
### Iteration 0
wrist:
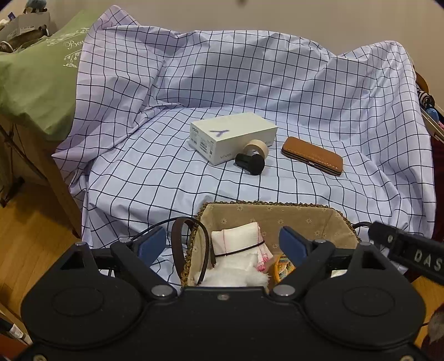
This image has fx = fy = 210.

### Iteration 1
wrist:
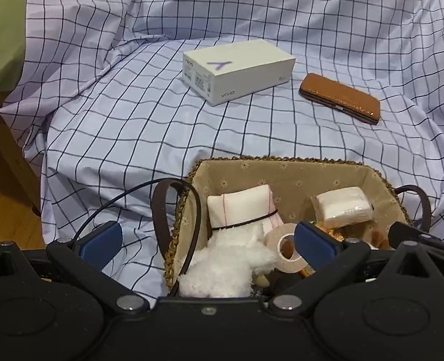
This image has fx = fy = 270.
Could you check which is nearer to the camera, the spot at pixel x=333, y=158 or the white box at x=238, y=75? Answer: the spot at pixel x=333, y=158
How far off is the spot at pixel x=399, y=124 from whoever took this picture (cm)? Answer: approximately 39.7 cm
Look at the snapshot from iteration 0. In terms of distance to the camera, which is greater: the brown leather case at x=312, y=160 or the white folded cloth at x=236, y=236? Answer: the brown leather case
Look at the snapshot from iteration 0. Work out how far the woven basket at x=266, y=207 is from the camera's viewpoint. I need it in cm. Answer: approximately 32.1 cm
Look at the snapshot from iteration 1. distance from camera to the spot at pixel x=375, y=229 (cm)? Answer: approximately 27.4 cm
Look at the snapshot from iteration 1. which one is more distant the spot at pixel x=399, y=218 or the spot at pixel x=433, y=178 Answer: the spot at pixel x=433, y=178
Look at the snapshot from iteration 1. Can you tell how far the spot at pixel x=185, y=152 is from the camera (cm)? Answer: approximately 32.9 cm
